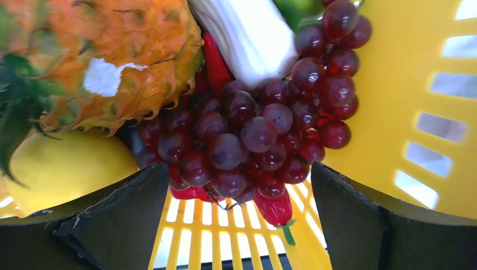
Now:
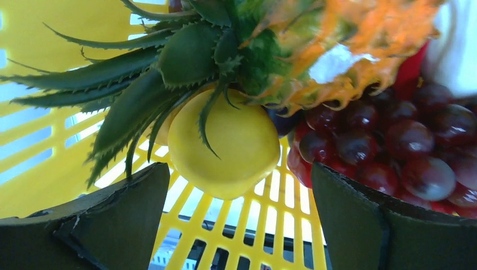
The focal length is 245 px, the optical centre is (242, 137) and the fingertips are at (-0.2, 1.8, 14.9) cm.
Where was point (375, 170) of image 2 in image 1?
[192, 159]
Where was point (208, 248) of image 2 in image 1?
out of view
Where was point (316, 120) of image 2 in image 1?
[145, 134]
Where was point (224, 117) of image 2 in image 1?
[50, 150]
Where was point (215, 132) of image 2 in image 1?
[39, 166]
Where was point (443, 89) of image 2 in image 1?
[236, 81]
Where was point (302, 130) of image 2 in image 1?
[144, 146]
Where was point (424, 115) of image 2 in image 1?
[223, 105]
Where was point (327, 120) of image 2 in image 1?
[153, 130]
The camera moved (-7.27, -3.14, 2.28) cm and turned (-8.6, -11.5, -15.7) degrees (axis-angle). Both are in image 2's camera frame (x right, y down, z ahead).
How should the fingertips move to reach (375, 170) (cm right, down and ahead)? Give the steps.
In image 1: (192, 159)
Lens distortion: small
Corrected for the turn = (192, 159) rotated by (8.6, 11.5, 15.7) degrees = (242, 115)
Shift in x = 242 − 375 = -133 px
Pixels from centre = 242 − 242 = 0 px
Depth = (focal length × move right − pixels from centre × move ahead) ÷ shift = (245 × (-7.27) − 0 × 2.28) ÷ (-133) = (-1781.15 − 0) ÷ (-133) = -1781.15 ÷ (-133) = 13.4 cm
Right of the camera = (x − centre x) × depth ÷ focal length = (375 − 242) × 13.4 ÷ 245 = 7.3 cm
Down from the camera = (y − centre y) × depth ÷ focal length = (170 − 137) × 13.4 ÷ 245 = 1.8 cm
From the fingertips = (right, down, depth) − fingertips = (7.3, 1.8, 13.4) − (-0.2, 1.8, 14.9) = (7.5, 0.0, -1.5) cm
Between the fingers? no
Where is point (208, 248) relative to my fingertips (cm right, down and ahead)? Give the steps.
In image 1: out of view, so can't triangulate
Depth by eye ≈ 16.8 cm
Right of the camera = (x − centre x) × depth ÷ focal length = (208 − 242) × 16.8 ÷ 245 = -2.3 cm
Down from the camera = (y − centre y) × depth ÷ focal length = (248 − 137) × 16.8 ÷ 245 = 7.6 cm
From the fingertips = (right, down, depth) − fingertips = (-2.3, 7.6, 16.8) − (-0.2, 1.8, 14.9) = (-2.1, 5.8, 1.9) cm
Between the fingers? no
